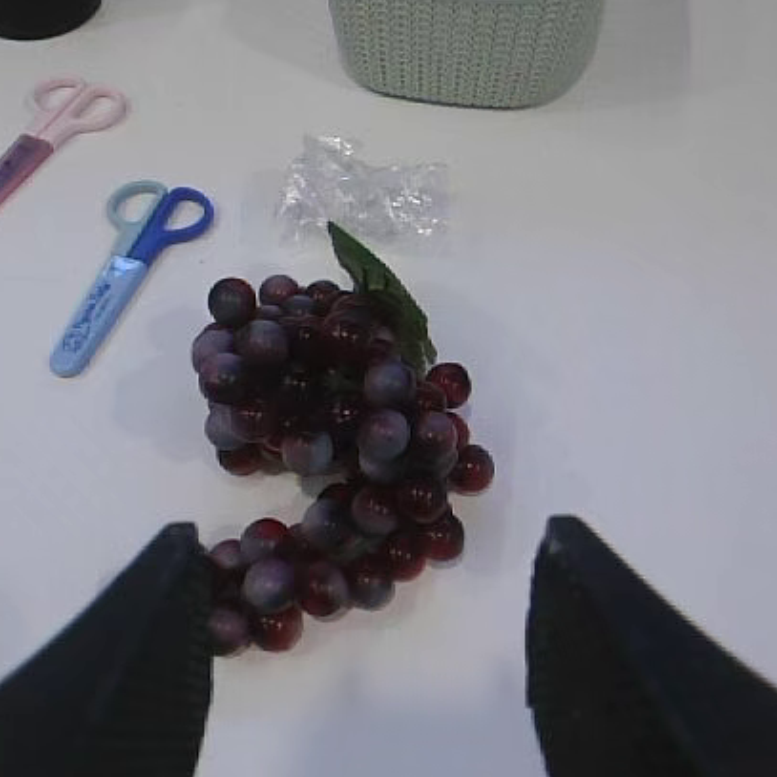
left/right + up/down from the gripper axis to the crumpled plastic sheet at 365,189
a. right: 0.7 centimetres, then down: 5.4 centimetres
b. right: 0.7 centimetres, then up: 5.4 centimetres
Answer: a
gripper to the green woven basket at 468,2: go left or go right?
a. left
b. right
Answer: b
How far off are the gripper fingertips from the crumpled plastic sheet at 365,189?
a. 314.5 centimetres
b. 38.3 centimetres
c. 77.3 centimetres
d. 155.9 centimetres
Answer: b
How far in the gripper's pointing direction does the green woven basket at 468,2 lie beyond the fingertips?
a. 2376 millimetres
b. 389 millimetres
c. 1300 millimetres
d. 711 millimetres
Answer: b
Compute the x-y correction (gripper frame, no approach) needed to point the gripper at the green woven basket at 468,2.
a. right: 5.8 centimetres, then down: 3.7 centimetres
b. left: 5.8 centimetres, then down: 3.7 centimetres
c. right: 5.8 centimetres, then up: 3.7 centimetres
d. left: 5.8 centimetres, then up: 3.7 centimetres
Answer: c
